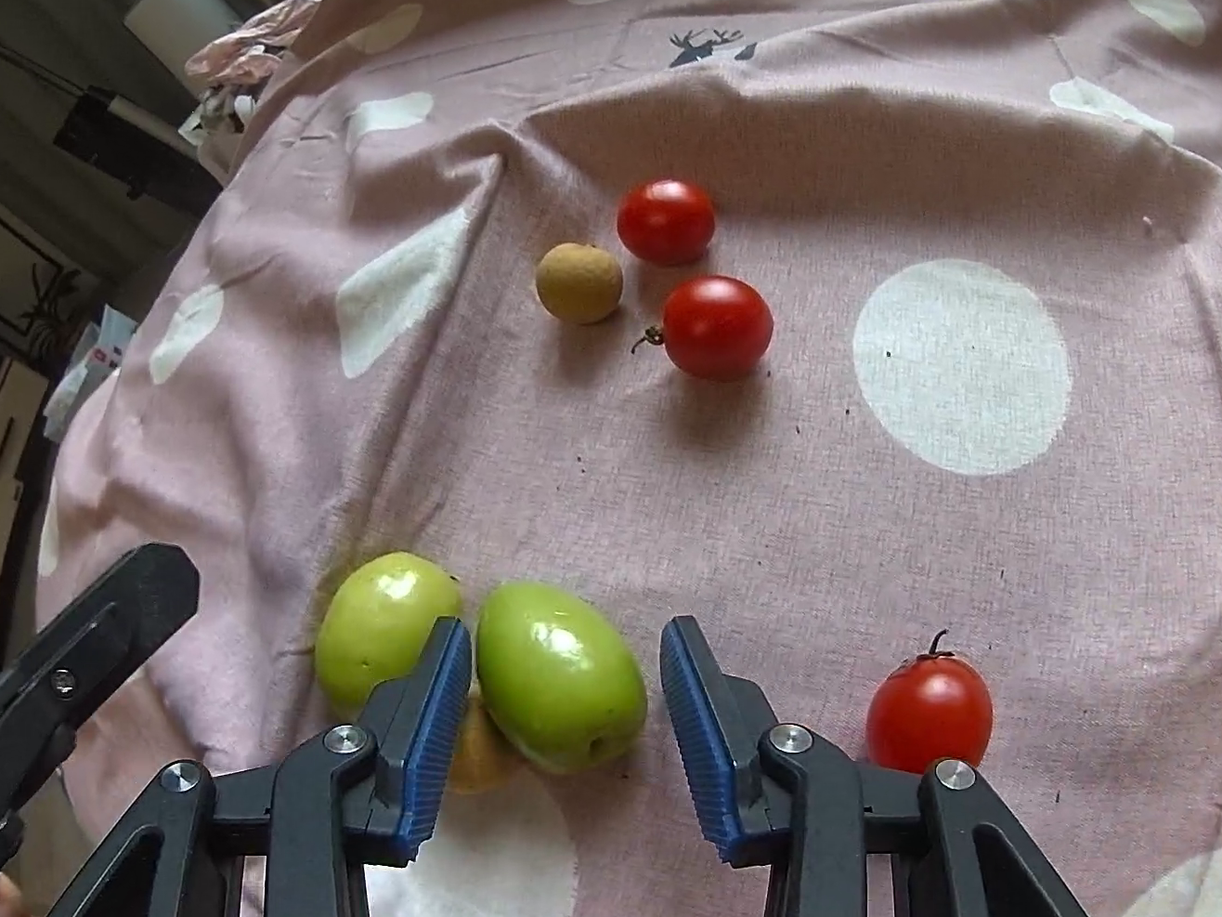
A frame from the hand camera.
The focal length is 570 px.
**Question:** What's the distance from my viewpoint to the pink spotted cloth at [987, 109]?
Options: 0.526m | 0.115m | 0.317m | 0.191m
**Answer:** 0.115m

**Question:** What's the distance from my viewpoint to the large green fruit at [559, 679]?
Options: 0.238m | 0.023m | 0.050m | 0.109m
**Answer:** 0.109m

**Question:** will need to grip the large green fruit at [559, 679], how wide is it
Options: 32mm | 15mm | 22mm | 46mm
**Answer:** 32mm

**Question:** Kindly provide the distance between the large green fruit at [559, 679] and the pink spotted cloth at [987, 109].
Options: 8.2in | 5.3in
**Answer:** 8.2in

